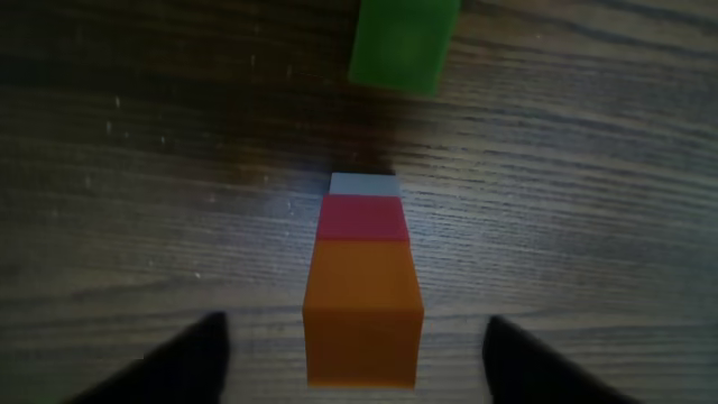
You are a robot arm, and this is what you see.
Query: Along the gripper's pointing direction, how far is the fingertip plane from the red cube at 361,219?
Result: Approximately 2.4 centimeters
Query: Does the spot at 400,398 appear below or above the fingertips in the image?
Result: Below
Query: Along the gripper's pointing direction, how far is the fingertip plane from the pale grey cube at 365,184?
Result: Approximately 5.5 centimeters
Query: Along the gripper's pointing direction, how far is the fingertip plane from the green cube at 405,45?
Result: Approximately 3.8 centimeters
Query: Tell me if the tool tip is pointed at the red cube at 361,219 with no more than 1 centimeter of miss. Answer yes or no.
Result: No
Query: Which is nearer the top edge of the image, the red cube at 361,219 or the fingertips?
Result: The red cube at 361,219
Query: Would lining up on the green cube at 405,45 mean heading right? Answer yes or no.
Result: Yes
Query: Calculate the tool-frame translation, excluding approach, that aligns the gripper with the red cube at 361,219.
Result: Right 0.1 centimeters; up 2.2 centimeters
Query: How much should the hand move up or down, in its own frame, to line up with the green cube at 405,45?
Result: Up 6.9 centimeters
